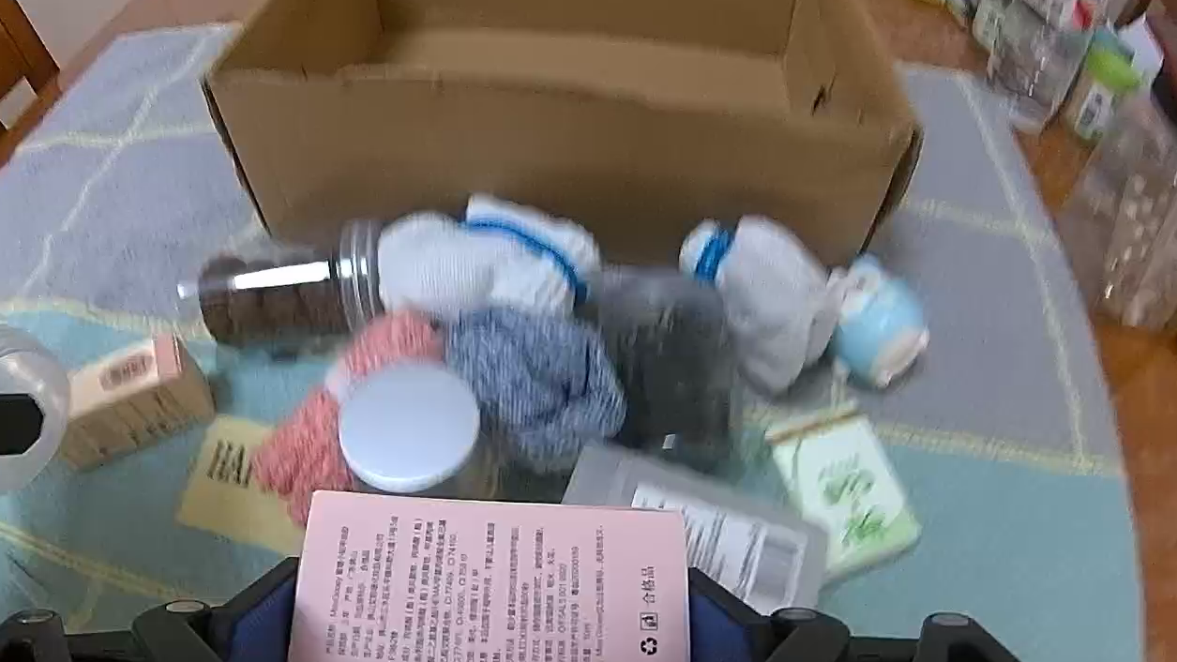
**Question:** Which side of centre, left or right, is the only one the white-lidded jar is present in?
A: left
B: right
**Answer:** A

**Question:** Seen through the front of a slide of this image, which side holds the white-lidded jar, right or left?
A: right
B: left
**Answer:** B

